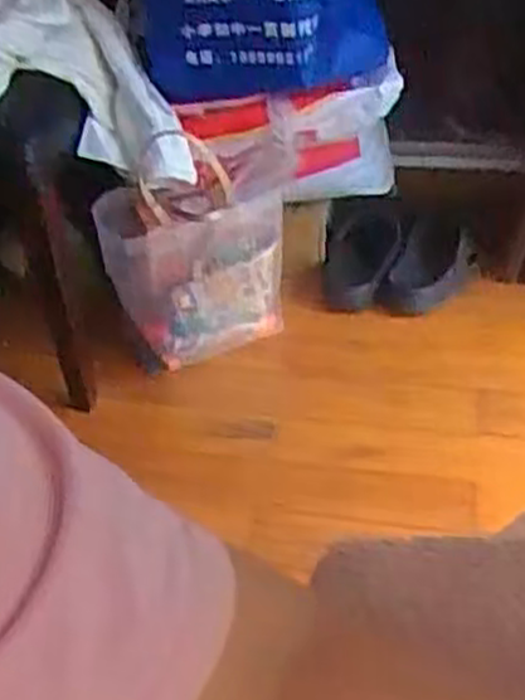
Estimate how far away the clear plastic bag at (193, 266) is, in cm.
142.5
